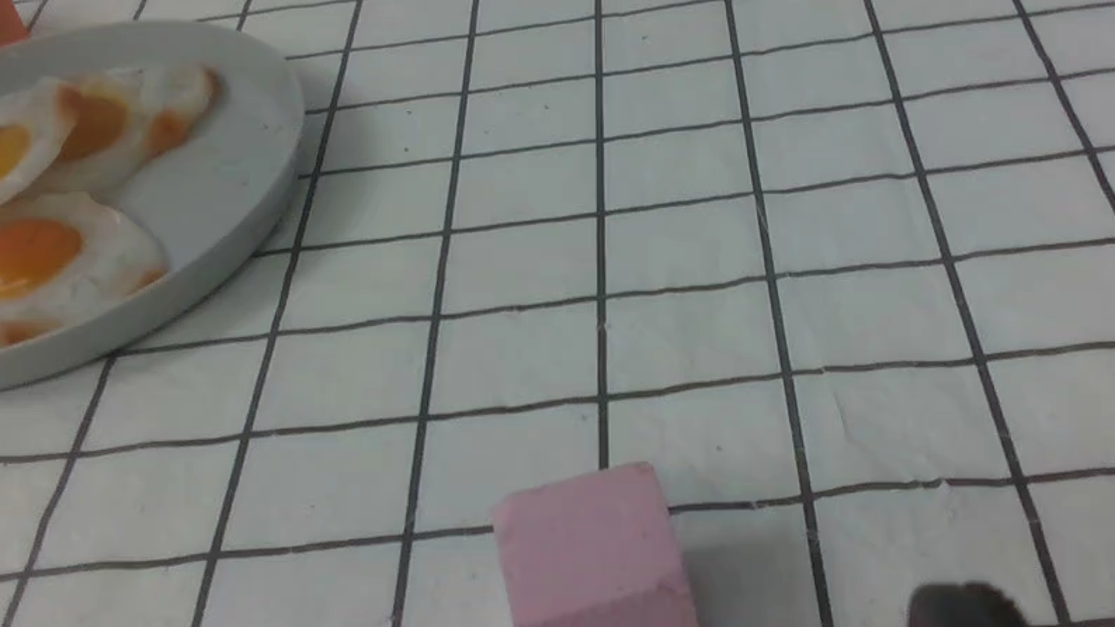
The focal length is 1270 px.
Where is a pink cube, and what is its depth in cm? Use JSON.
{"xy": [600, 586], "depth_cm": 24.4}
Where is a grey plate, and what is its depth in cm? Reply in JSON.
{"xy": [254, 210], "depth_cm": 37.9}
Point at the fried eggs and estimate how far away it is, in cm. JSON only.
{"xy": [16, 256], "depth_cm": 40.0}
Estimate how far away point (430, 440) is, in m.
0.33
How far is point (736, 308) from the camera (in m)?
0.35
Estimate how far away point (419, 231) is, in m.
0.39
